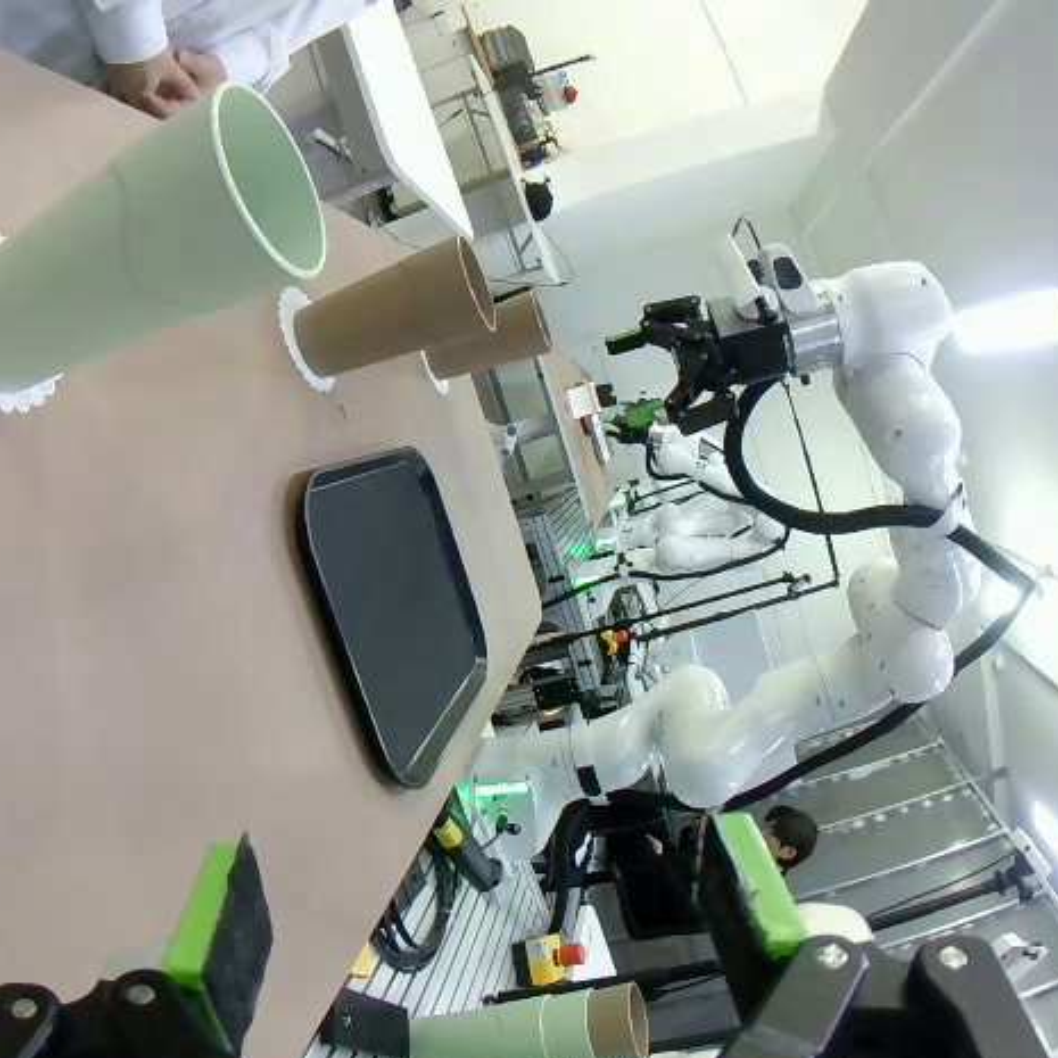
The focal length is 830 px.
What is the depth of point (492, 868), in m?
1.122
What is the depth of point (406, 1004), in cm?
85.5
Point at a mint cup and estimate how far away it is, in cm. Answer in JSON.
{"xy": [201, 221], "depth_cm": 25.8}
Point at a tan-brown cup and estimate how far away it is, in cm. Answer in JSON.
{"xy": [428, 301], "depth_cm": 66.9}
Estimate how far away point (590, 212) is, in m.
4.483
